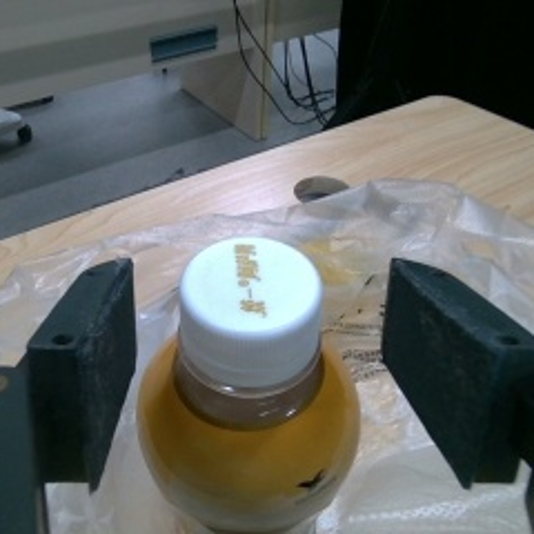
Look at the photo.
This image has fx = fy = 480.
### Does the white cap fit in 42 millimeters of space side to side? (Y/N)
Y.

